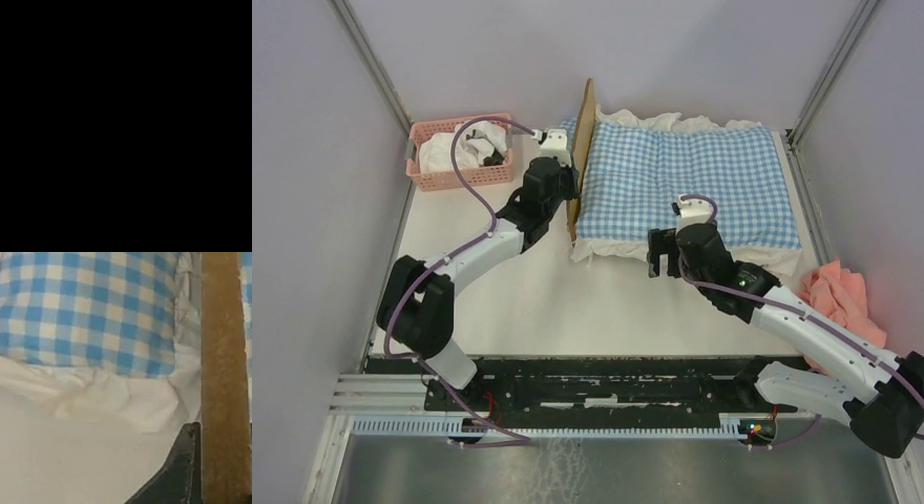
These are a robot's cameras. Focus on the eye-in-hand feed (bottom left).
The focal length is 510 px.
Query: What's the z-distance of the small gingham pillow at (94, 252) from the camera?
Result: approximately 358mm
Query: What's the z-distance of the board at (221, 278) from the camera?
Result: approximately 114mm
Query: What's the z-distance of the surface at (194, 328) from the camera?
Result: approximately 360mm
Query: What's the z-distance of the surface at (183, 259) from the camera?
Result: approximately 380mm
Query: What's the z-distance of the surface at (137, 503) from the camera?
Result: approximately 92mm
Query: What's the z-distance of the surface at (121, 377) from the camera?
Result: approximately 349mm
